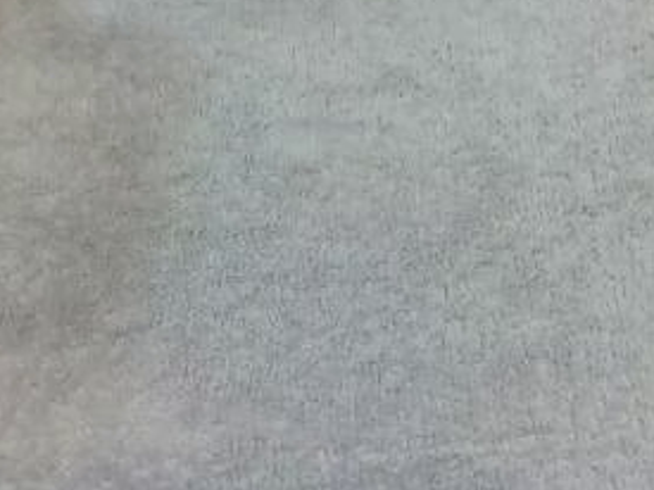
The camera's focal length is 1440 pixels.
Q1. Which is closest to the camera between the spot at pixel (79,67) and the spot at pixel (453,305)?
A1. spot at pixel (453,305)

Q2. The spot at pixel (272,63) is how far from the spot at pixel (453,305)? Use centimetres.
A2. 12.5

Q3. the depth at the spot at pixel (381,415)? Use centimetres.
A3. 40.0

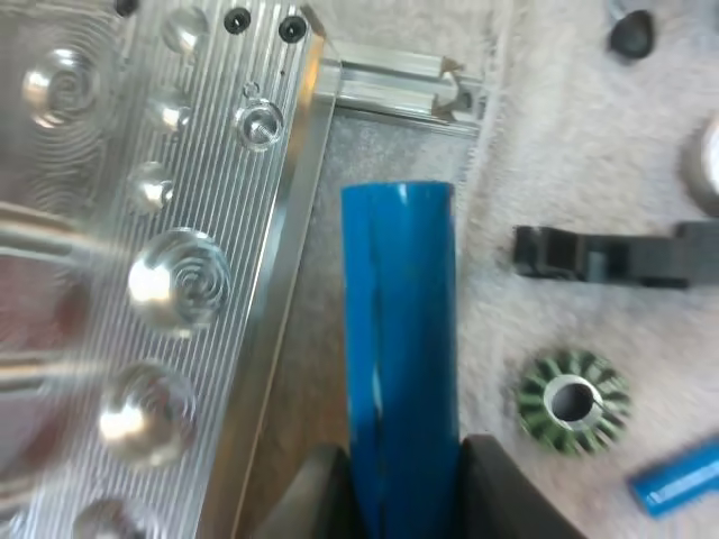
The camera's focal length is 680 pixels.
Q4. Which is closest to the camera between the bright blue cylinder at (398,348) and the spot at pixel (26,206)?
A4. bright blue cylinder at (398,348)

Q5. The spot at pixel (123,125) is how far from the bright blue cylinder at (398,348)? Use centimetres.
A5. 20.3

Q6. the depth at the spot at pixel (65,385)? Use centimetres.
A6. 25.4

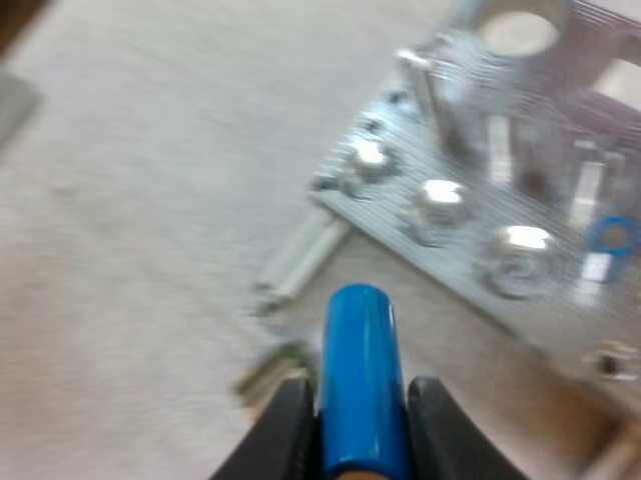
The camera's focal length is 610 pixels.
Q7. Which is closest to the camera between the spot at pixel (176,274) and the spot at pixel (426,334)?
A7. spot at pixel (426,334)

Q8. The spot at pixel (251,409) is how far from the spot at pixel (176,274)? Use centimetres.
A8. 12.8

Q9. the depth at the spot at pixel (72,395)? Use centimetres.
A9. 42.8

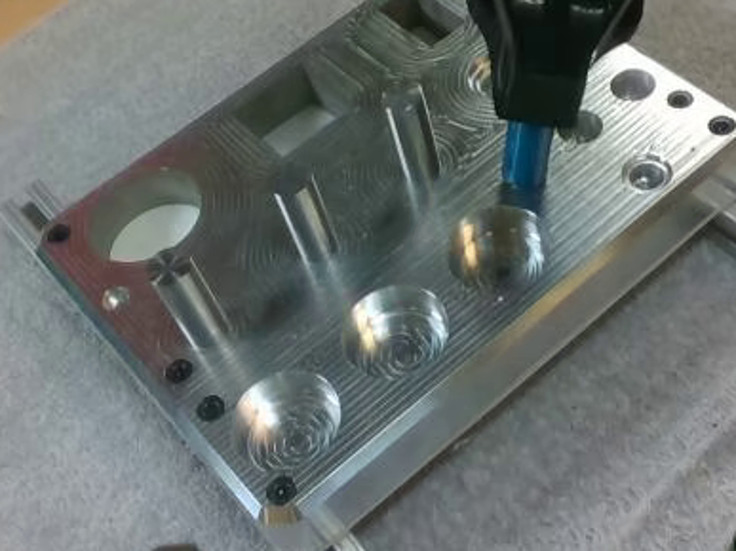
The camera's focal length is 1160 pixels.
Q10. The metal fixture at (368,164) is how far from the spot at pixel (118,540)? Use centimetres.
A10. 17.4

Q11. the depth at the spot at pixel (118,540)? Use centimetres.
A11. 45.1

